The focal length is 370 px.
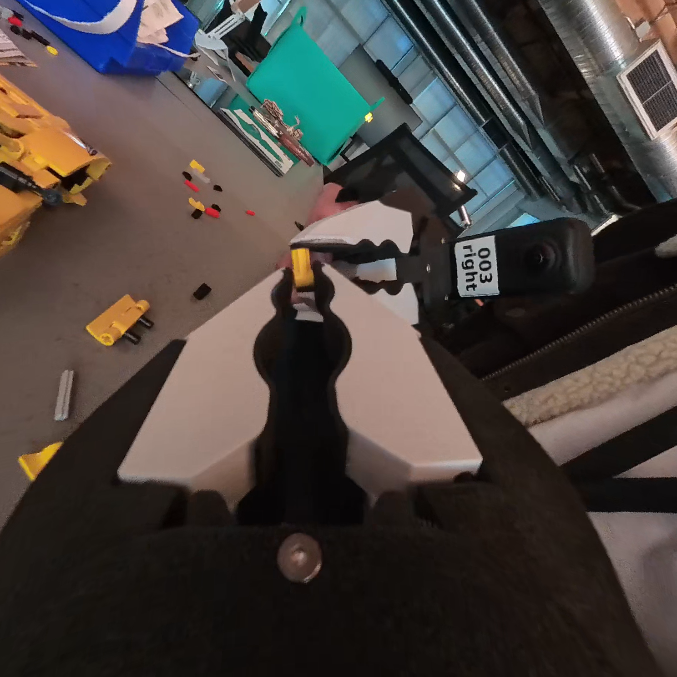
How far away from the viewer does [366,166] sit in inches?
52.59

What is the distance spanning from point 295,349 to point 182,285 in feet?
0.33

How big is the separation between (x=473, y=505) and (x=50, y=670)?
0.194 ft

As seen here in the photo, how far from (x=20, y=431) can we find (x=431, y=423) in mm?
151

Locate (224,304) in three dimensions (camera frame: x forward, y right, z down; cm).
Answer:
(28.5, -9.3, -2.9)

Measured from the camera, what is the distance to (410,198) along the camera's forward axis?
0.21 m

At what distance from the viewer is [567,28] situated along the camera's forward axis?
3017mm

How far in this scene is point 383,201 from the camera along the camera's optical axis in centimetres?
18.4

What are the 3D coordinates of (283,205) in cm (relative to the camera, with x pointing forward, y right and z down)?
(58.1, -9.5, -22.3)

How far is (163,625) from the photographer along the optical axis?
0.05 m

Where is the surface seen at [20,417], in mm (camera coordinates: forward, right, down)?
(136, -124, 30)

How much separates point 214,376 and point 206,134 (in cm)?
56.7

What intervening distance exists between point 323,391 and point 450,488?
0.713 ft

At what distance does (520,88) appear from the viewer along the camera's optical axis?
14.820 feet

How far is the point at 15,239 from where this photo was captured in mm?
162

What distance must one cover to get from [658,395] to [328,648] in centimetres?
26.9

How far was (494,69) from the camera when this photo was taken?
4619 mm

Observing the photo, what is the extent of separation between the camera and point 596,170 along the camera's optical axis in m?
4.82
